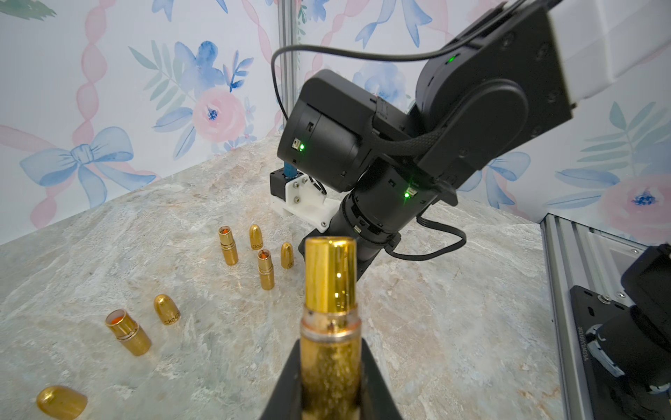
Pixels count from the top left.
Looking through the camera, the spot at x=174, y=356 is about 257 mm away.
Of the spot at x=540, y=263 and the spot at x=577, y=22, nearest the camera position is the spot at x=577, y=22.
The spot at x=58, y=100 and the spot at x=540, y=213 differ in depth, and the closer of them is the spot at x=58, y=100.
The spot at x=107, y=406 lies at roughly 221 mm from the camera.
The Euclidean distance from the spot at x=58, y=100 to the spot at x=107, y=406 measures 412 mm.
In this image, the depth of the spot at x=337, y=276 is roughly 68 mm.
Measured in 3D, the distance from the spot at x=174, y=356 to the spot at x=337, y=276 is 288 mm.
